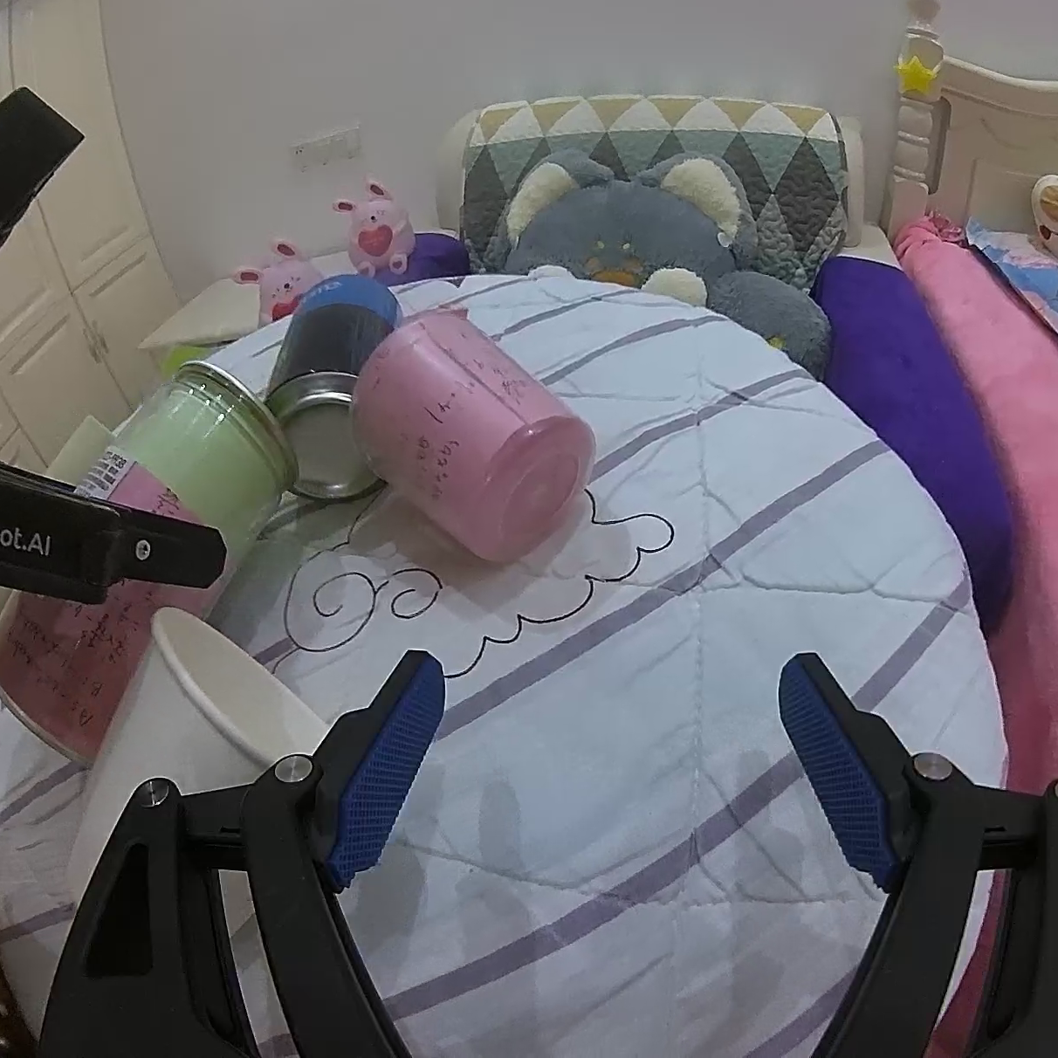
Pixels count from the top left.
If the grey plush bear gets picked up only if it is not closer to the camera than the pink cup at <456, 425>, does the grey plush bear get picked up? yes
Moving the grey plush bear and the pink cup at <456, 425> only sideways so that one eclipses the other as seen from the camera, which does the eclipsing, the grey plush bear or the pink cup at <456, 425>? the pink cup
After rotating the image 180 degrees, would the white paper cup at <204, 717> be shown higher than the pink cup at <456, 425>? yes
Ranked by vertical place in the image, with rank 1 nearest the top edge, which of the pink cup at <456, 425> or the white paper cup at <204, 717> has the higher-numbered rank? the white paper cup
When shrinking the frame from the left edge only, which survives the crop longest, the pink cup at <456, 425> or the grey plush bear? the grey plush bear
Which side of the white paper cup at <204, 717>, left or right in the camera view, faces away from the grey plush bear? left
